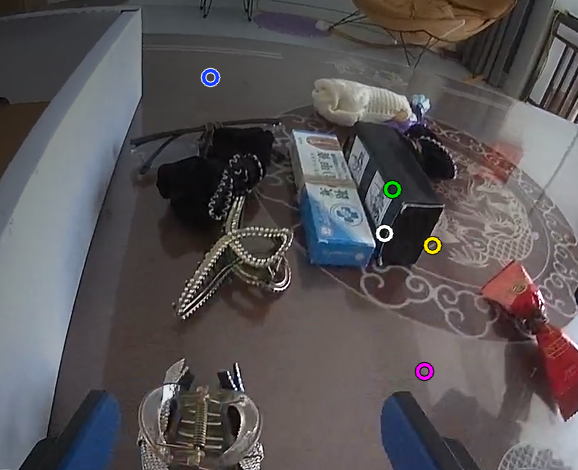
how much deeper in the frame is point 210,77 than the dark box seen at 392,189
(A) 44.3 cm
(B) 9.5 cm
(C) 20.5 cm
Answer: (C) 20.5 cm
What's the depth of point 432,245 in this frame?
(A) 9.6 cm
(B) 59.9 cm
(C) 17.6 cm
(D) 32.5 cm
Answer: (D) 32.5 cm
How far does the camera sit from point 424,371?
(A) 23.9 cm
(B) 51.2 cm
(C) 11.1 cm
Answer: (A) 23.9 cm
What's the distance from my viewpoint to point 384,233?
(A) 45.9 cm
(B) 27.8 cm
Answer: (B) 27.8 cm
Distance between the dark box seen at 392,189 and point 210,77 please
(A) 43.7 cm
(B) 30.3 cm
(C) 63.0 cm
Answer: (B) 30.3 cm
